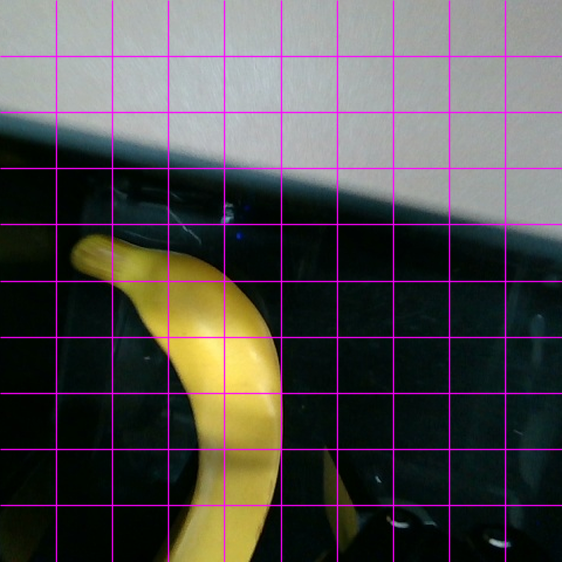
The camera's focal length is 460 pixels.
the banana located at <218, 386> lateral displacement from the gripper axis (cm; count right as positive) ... 0.9
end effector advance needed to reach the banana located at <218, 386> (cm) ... 0.5
